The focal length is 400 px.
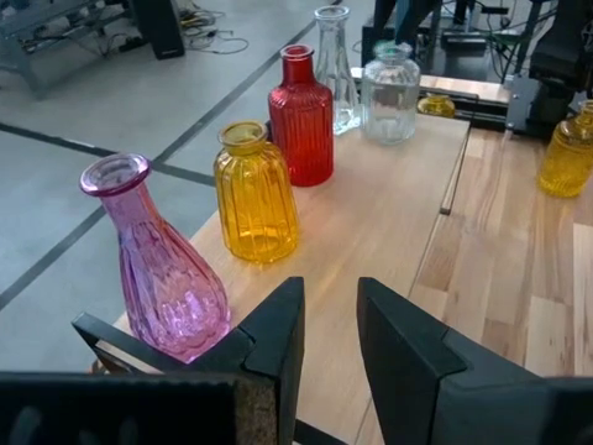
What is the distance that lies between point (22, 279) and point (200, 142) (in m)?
1.192

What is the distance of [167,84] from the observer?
10.241 feet

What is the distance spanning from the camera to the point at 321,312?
298mm

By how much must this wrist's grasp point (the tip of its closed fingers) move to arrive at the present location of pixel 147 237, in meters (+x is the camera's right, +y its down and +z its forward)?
(-0.094, -0.011, 0.114)

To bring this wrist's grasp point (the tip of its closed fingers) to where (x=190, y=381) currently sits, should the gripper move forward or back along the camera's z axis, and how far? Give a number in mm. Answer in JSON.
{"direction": "back", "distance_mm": 73}

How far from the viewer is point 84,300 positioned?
5.265 ft

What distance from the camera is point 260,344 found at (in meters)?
0.068

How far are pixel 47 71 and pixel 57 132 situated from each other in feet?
3.823

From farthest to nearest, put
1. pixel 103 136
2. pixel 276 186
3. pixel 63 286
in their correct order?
pixel 103 136 > pixel 63 286 > pixel 276 186

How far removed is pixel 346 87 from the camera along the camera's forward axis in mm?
446

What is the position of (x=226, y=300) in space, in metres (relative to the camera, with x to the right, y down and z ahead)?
(-0.050, 0.057, 0.289)

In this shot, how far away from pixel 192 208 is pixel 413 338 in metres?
1.982

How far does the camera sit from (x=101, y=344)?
0.263 meters

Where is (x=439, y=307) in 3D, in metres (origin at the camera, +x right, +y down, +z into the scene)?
(0.165, 0.098, 0.460)

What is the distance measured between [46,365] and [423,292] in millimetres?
1455

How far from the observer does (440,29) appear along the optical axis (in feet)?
9.542

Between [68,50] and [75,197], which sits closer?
[75,197]

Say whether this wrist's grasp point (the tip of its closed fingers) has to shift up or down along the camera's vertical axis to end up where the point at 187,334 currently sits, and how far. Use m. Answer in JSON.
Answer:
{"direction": "down", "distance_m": 0.051}

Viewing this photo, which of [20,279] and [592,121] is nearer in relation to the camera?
[592,121]

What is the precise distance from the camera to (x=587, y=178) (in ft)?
1.835

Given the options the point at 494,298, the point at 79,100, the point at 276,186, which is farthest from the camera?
the point at 79,100

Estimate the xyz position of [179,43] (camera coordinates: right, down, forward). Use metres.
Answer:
(-1.016, -1.554, 3.491)

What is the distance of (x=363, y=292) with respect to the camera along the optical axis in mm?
99

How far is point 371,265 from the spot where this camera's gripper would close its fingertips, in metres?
0.224

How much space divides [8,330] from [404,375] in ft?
6.191

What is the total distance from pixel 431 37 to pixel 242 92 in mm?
1346

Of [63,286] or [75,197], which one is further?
[75,197]
